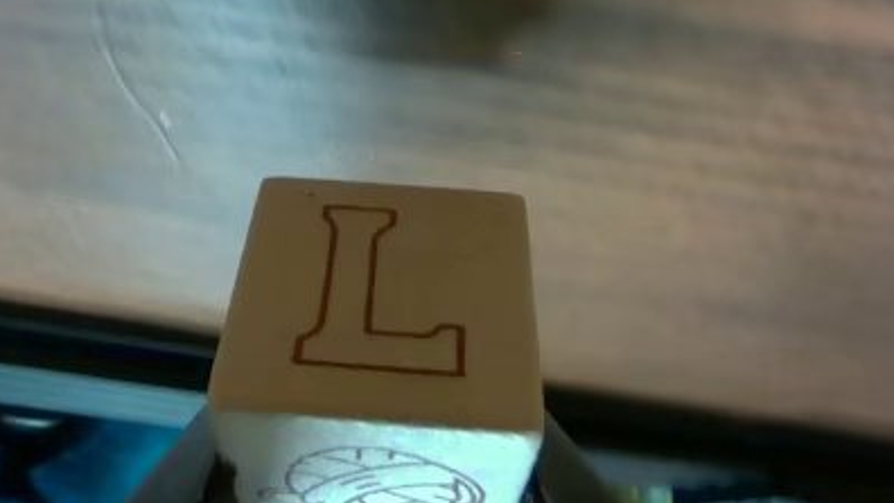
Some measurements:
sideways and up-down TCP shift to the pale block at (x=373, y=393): 0.0 inches right, 0.9 inches up
